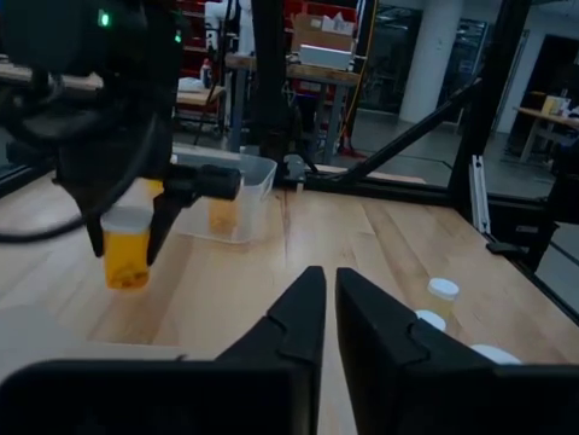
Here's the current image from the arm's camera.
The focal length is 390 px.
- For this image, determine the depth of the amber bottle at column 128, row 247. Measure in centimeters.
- 34.6 centimeters
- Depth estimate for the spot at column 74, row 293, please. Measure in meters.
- 0.379 meters
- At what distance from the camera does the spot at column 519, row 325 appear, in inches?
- 16.9 inches
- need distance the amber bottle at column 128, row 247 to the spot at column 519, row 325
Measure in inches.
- 16.5 inches
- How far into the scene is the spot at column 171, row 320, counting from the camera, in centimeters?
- 36.3 centimeters
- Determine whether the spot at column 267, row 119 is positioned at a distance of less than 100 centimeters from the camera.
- yes
